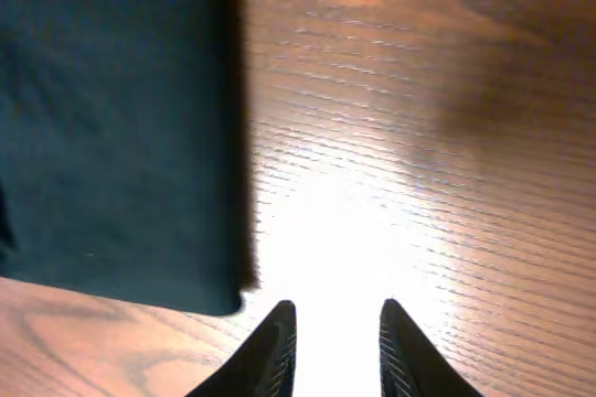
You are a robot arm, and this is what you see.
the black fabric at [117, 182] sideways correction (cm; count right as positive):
-11.1
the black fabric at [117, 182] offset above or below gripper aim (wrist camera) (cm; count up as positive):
0.4
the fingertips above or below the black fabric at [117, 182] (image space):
below
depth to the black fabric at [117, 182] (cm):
17.8
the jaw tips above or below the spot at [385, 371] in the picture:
above
